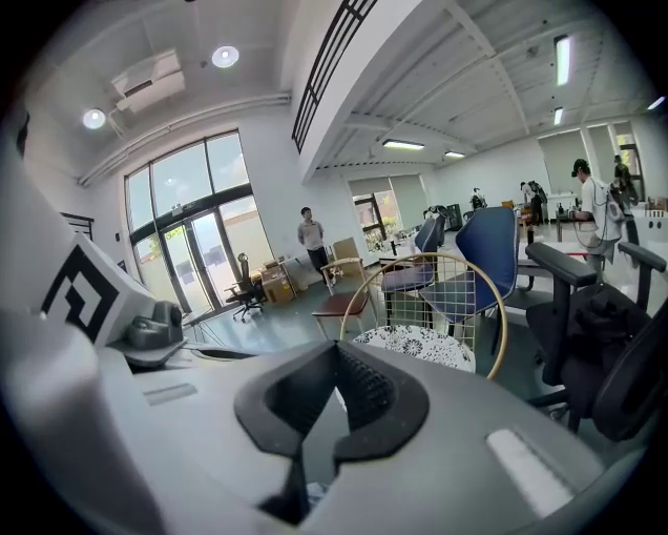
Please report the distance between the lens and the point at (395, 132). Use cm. 233.9 centimetres
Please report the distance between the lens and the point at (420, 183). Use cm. 466.8 centimetres
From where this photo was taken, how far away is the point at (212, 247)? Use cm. 308.6 centimetres
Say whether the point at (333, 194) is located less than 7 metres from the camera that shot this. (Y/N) Y
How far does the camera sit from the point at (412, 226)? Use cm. 468.9 centimetres
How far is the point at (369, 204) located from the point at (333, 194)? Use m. 1.172 metres
